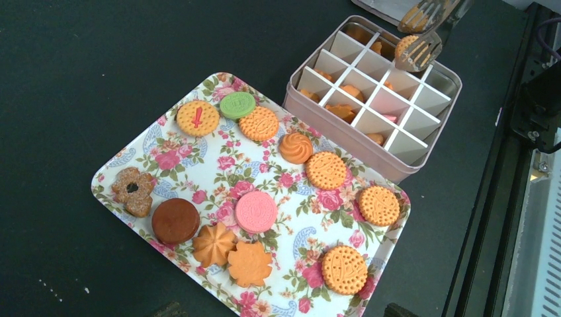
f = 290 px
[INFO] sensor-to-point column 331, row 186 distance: 33 cm.
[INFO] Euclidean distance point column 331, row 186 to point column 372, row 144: 7 cm.
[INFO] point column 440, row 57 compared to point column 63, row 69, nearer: Point column 63, row 69.
